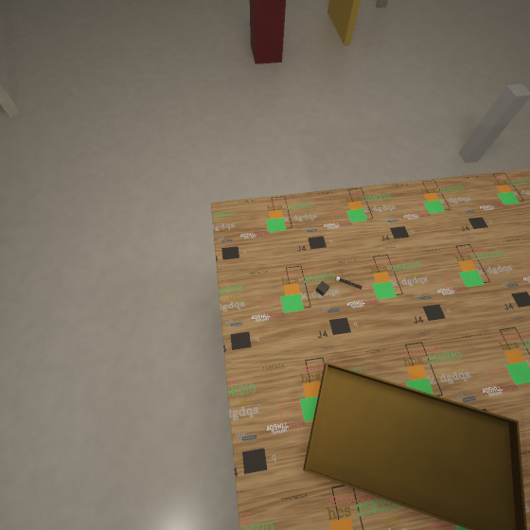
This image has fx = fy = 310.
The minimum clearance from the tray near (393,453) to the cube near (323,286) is 16.0 cm.
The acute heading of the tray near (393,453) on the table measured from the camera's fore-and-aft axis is 75°.
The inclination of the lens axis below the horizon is 62°.
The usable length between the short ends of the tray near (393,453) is 37.7 cm.
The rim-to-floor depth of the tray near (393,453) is 2.1 cm.
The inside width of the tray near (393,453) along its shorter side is 19.4 cm.
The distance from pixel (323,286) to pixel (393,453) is 36.2 cm.
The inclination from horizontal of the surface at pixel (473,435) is 0°.
